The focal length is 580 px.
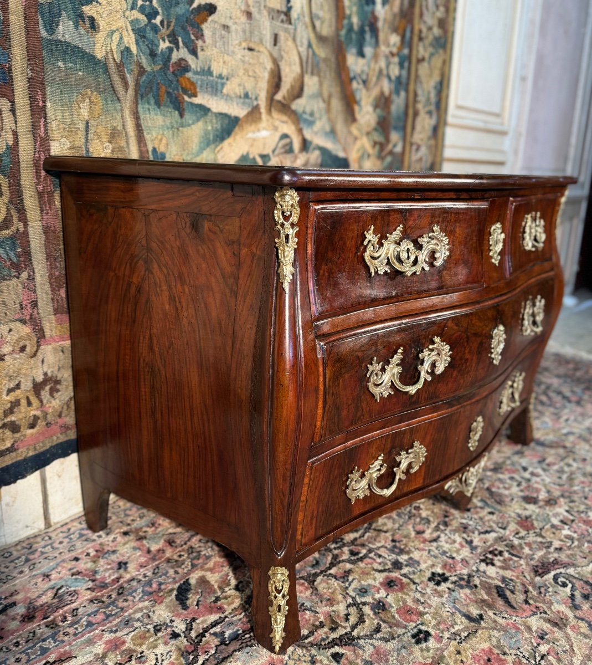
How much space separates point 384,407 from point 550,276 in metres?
1.02

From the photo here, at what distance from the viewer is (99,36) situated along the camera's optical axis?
142 centimetres

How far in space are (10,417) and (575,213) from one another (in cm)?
446

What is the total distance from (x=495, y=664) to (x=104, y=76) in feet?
5.26

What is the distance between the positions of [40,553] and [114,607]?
30 cm

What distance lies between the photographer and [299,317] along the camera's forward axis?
104 cm

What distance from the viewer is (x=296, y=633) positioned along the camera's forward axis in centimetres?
121

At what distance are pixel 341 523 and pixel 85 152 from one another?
42.8 inches

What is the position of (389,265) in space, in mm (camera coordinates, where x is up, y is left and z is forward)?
(141, -197, 1220)

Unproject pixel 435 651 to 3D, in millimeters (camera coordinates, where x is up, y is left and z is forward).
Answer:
(-660, -287, 1200)

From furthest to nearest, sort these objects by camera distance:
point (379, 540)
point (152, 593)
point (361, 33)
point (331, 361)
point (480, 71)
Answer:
point (480, 71), point (361, 33), point (379, 540), point (152, 593), point (331, 361)

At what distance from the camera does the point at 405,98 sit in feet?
8.36

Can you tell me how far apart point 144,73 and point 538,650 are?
1656 mm

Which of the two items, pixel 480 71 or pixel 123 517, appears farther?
pixel 480 71

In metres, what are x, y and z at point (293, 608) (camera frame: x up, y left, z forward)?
(-0.57, 0.00, 1.20)

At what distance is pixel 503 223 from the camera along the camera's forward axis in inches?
60.4

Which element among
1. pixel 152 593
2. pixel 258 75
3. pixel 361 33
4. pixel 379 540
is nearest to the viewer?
pixel 152 593

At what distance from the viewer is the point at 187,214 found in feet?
3.71

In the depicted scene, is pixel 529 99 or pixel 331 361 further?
pixel 529 99

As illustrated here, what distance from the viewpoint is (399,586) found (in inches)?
54.8

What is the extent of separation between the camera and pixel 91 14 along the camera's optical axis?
4.56ft

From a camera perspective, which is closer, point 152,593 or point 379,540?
point 152,593

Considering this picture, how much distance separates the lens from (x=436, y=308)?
133 centimetres
